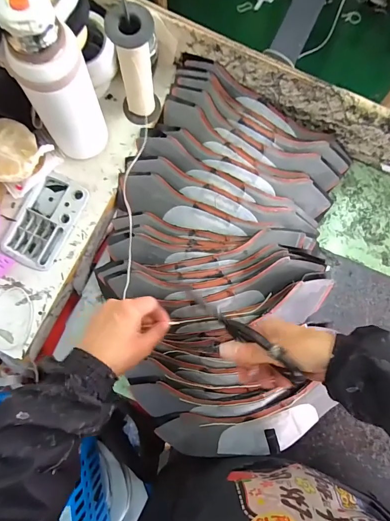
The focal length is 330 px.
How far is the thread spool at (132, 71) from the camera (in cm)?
46.8
